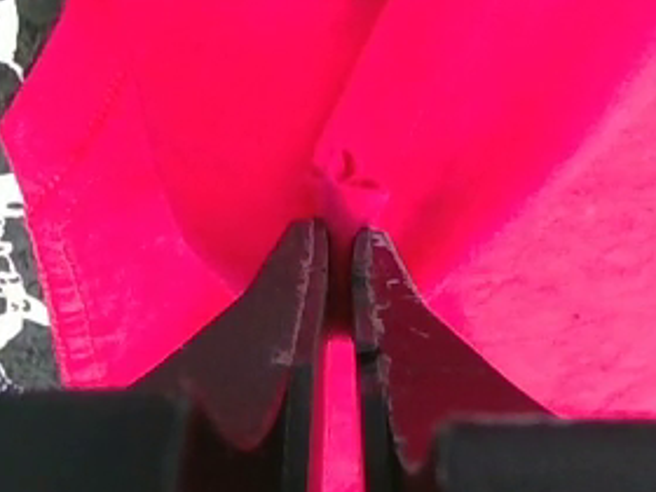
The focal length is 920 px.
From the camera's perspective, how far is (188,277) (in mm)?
233

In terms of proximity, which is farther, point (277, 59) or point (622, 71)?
point (622, 71)

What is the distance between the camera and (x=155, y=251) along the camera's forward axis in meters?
0.228

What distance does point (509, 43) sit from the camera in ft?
0.742

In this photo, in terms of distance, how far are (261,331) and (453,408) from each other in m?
0.032

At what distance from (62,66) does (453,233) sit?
0.361ft

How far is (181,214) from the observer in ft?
0.735

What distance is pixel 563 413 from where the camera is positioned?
7.6 cm

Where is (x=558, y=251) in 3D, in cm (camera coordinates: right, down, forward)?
(6.8, 0.1, 27.1)

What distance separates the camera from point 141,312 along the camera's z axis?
0.768ft

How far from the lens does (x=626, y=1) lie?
9.14 inches

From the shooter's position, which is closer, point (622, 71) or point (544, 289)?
point (622, 71)

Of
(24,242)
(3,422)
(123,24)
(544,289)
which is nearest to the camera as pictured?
(3,422)

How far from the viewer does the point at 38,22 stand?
20.2 centimetres

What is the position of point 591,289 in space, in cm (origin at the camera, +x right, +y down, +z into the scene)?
(8.1, 1.3, 28.2)

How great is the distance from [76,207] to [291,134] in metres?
0.054

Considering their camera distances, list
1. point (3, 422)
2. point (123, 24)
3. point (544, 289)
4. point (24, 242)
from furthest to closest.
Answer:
point (544, 289)
point (24, 242)
point (123, 24)
point (3, 422)

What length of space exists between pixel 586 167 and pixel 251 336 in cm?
18.1

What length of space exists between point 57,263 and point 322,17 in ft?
0.284

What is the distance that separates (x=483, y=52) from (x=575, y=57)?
0.028 m

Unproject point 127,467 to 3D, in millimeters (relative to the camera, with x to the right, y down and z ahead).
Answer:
(-9, 10, 44)

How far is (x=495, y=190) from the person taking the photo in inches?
9.68
